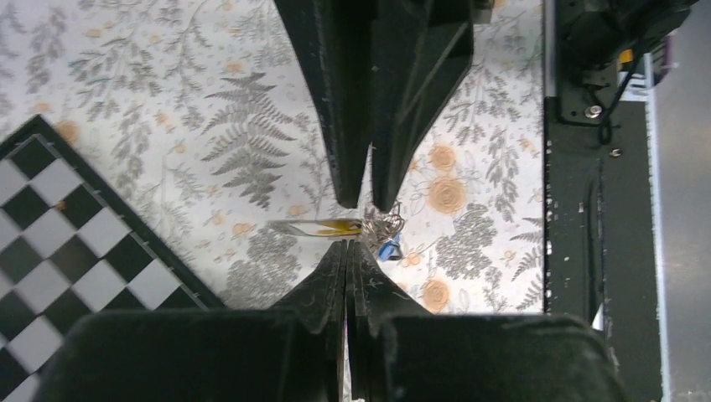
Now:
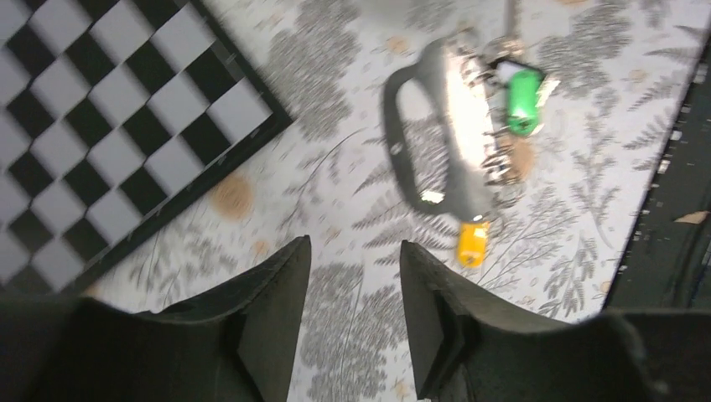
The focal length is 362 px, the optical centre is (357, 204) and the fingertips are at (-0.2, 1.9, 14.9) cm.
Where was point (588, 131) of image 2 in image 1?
[488, 301]
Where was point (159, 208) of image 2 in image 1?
out of view
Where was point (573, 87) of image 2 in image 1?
[468, 270]
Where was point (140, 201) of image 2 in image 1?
out of view
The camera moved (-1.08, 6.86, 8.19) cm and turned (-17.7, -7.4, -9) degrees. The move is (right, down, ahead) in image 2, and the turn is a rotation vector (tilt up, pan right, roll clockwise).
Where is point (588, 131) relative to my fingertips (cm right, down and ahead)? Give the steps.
Match in image 1: (488, 301)
Lens distortion: small
Corrected for the turn = (488, 301) rotated by (17.7, 7.4, 9) degrees = (528, 212)
Shift in y = 212 - 131 = 81 px
Pixels from centre = 212 - 204 = 8 px
Depth = (focal length * move down - pixels from centre * move ahead) / shift = (362 * 6.86 - 8 * 8.19) / 81 = (2483.32 - 65.52) / 81 = 2417.8 / 81 = 29.8 cm
Right of the camera ~ 19.3 cm
Down from the camera ~ -6.1 cm
Offset = (right, down, depth) - fingertips = (19.3, -6.1, 29.8) - (-0.2, 1.9, 14.9) = (19.5, -8.0, 14.9) cm
Between the fingers? no
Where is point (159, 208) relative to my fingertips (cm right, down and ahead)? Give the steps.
Match in image 1: out of view, so can't triangulate
Depth by eye ~ 30.2 cm
Right of the camera = (x - centre x) * depth / focal length = (159 - 357) * 30.2 / 362 = -16.5 cm
Down from the camera = (y - centre y) * depth / focal length = (208 - 204) * 30.2 / 362 = 0.3 cm
Offset = (right, down, depth) - fingertips = (-16.5, 0.3, 30.2) - (-0.2, 1.9, 14.9) = (-16.3, -1.6, 15.3) cm
Between the fingers? no
